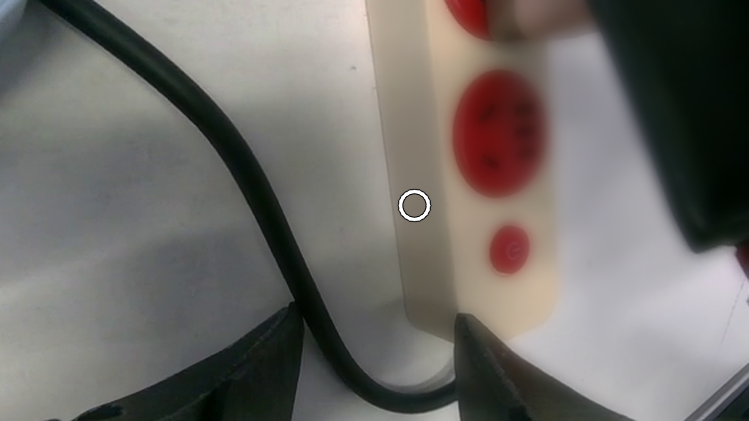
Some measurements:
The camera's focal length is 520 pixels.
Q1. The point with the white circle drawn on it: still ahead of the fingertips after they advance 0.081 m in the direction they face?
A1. Nope

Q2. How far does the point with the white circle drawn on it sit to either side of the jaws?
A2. Right 0.010 m

